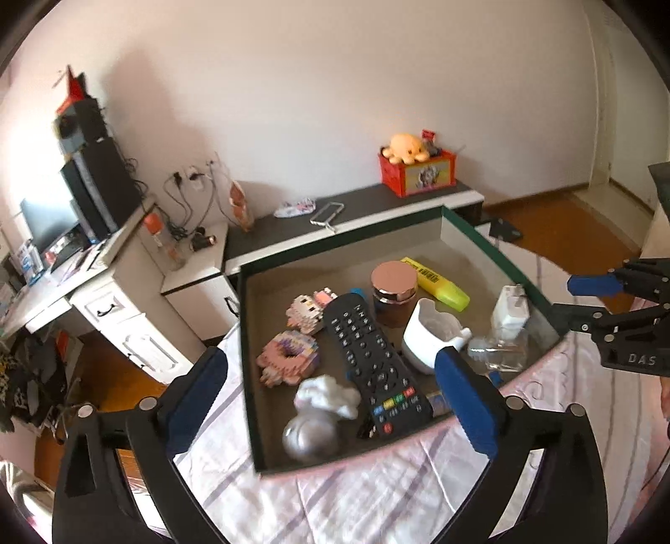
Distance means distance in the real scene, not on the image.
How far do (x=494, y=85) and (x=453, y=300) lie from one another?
158.7 centimetres

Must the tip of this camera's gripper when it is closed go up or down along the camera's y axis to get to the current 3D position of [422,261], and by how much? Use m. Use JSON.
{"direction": "up", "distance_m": 0.053}

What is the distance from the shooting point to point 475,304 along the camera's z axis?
25.0 centimetres

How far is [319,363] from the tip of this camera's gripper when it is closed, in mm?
122

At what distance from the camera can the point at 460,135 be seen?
1154 mm

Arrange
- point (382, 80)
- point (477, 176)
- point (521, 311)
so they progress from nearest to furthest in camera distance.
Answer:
1. point (521, 311)
2. point (382, 80)
3. point (477, 176)

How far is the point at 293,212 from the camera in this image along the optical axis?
1138mm

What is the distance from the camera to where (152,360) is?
34.95 inches

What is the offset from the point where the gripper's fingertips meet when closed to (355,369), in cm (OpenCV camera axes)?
(2.2, 4.3, 7.2)

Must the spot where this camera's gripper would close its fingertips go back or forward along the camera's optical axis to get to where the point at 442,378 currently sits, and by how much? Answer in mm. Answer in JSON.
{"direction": "back", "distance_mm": 34}

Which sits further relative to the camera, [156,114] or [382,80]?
[382,80]

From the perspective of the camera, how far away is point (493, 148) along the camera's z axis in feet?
4.05

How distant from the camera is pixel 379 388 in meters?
0.18

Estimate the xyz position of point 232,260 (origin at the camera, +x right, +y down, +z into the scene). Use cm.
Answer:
(-38.3, -5.7, 97.8)

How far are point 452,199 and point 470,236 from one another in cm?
87.9

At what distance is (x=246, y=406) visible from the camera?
16.7 cm

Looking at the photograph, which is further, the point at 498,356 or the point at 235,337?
the point at 235,337

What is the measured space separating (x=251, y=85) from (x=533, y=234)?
6.030 feet

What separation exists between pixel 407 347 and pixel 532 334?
0.442 ft

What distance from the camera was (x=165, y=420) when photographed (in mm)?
60

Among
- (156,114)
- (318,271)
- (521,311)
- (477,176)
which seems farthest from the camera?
(477,176)

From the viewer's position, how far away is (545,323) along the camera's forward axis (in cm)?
17.6

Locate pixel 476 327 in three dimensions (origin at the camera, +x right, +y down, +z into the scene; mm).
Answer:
(152, 53, 230)

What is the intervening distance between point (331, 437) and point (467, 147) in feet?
5.15

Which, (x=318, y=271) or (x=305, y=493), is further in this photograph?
(x=318, y=271)

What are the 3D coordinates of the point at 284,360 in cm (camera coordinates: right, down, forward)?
(-4.0, 7.7, 22.2)

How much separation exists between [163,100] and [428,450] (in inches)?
51.20
